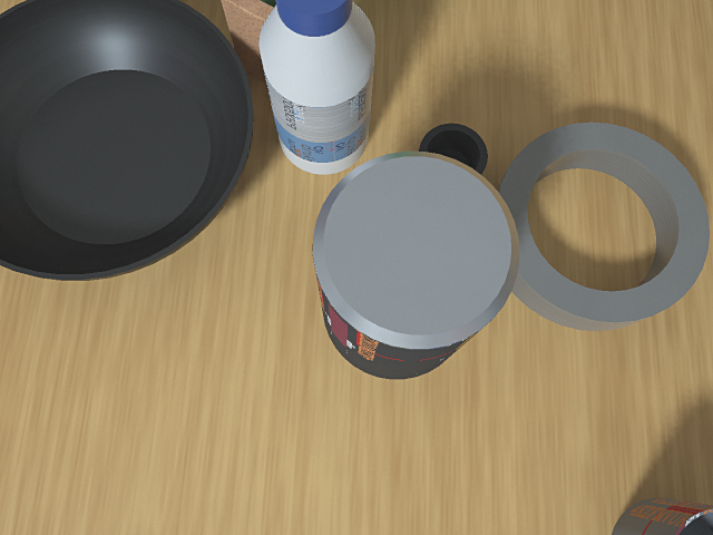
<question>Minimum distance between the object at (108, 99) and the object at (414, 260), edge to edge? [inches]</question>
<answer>2.2</answer>
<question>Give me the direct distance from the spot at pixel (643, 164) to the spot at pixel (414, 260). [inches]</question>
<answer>6.8</answer>
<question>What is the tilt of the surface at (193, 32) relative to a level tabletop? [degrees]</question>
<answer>62</answer>
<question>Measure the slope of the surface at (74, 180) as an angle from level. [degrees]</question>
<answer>0</answer>
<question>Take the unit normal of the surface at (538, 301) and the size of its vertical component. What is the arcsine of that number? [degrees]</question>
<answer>1</answer>
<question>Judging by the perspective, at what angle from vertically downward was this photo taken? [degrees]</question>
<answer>16</answer>
